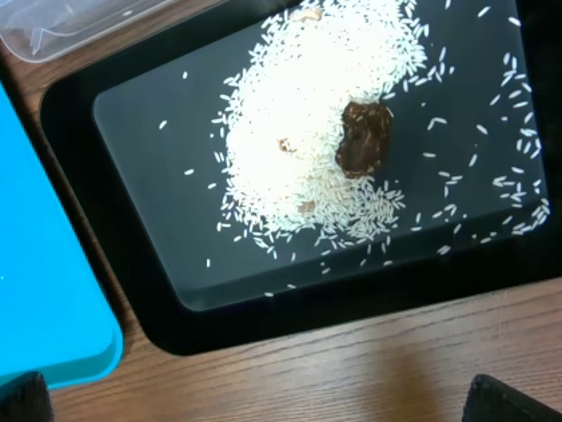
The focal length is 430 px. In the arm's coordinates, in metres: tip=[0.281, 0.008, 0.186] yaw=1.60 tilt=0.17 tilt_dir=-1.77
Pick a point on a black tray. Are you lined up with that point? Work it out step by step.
Black tray: pixel (429, 279)
Spot straight below the gripper: (306, 182)
Error right in the picture ≈ 0.079 m
Error up in the picture ≈ -0.059 m
Picture right, in the arm's axes = (cos(yaw), sin(yaw)) = (cos(1.60), sin(1.60)) = (-0.029, 1.000)
Picture up, in the arm's axes = (-sin(yaw), cos(yaw)) = (-1.000, -0.029)
Move = error right × picture right + error up × picture up = 0.079 × (-0.029, 1.000) + (-0.059) × (-1.000, -0.029) = (0.057, 0.081) m
Goal = tip + move = (0.281, 0.008) + (0.057, 0.081) = (0.338, 0.089) m
Length of the move = √(0.057² + 0.081²) = 0.099 m
Lined up (within 0.02 m)? 0.099 ≥ 0.02, so no
